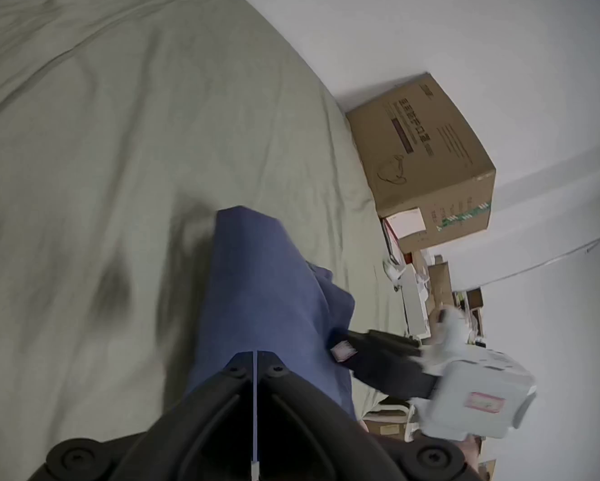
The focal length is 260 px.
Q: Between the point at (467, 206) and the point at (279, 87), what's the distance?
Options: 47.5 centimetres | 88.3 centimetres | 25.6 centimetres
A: 88.3 centimetres
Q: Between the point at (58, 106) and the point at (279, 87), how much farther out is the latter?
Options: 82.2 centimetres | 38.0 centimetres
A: 38.0 centimetres
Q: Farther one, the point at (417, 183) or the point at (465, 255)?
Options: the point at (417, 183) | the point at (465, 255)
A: the point at (465, 255)
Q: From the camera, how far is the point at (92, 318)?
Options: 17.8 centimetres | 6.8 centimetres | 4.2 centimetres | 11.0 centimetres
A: 11.0 centimetres
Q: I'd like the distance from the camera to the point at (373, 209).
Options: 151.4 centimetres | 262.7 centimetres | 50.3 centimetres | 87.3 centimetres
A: 87.3 centimetres
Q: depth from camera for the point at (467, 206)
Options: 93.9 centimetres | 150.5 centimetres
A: 93.9 centimetres
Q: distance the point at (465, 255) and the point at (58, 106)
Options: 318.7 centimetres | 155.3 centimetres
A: 318.7 centimetres
